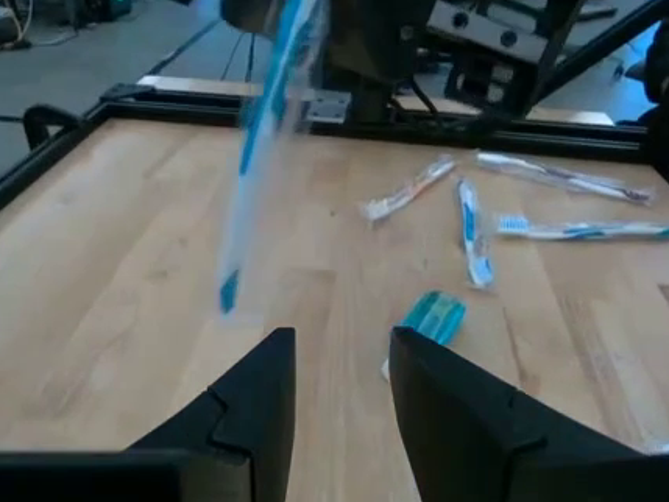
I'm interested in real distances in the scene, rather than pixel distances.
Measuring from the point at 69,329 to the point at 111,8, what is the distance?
4698 millimetres

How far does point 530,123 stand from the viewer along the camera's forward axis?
696 millimetres

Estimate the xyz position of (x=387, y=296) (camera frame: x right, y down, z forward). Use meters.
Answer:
(0.043, 0.038, 0.424)

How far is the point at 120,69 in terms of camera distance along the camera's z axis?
335.4 centimetres

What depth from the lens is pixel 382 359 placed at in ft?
1.21

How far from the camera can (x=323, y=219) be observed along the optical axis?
0.51m

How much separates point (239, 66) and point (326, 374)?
337.3 centimetres

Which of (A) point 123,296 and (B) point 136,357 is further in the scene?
(A) point 123,296

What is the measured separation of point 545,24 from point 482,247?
0.29m

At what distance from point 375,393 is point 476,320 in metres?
0.11

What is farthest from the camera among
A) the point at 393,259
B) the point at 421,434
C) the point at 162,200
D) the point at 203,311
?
the point at 162,200

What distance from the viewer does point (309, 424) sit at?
31.9cm

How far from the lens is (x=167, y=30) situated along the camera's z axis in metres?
4.16

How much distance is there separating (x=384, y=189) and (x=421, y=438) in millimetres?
492

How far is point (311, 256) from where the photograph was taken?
0.46 metres

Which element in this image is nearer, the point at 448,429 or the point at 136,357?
the point at 448,429

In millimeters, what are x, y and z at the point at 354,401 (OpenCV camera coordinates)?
(13, 100, 337)

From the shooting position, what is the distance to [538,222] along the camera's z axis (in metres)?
0.53

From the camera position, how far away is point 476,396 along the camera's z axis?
0.245ft

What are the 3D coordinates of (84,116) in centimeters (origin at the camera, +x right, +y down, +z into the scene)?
(-32.7, -17.7, 63.7)

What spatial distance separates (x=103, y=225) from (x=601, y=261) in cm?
47.2

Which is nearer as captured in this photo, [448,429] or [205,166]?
[448,429]

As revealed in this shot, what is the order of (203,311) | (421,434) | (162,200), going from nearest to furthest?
(421,434)
(203,311)
(162,200)
